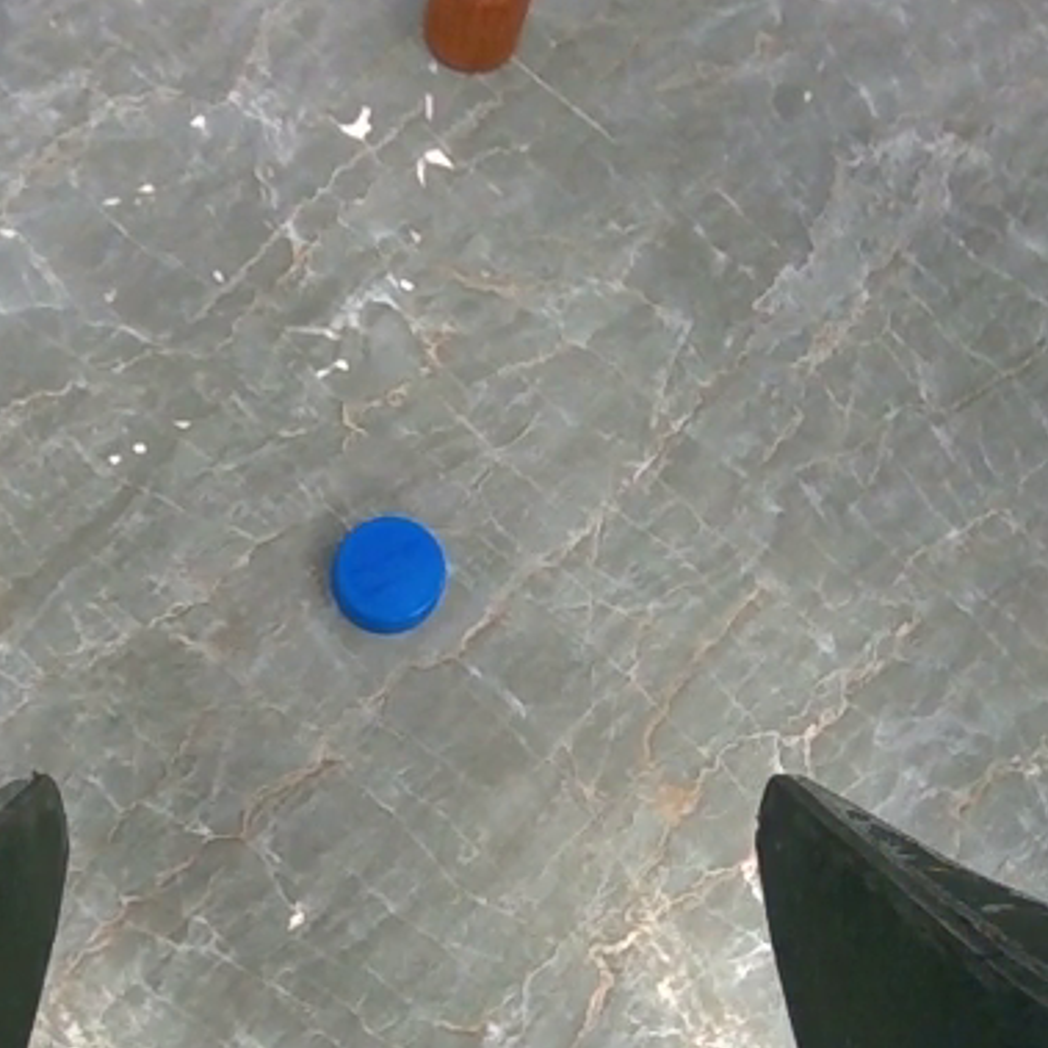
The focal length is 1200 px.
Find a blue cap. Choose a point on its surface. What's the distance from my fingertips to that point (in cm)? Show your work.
Where the fingertips would meet: pixel (409, 809), depth ≈ 14.9 cm
Blue cap: pixel (385, 559), depth ≈ 31.3 cm
Forward = object depth - fingertip depth = 31.3 - 14.9 = 16.4 cm
Right of the fingertips ≈ -0.8 cm
Down from the fingertips ≈ -4.5 cm
Total distance = sqrt(forward^2 + right^2 + down^2) = sqrt(16.4^2 + (-0.8)^2 + (-4.5)^2) = 17.0 cm
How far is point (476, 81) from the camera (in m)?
0.357
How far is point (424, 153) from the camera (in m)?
0.350
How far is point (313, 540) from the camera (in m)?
0.324
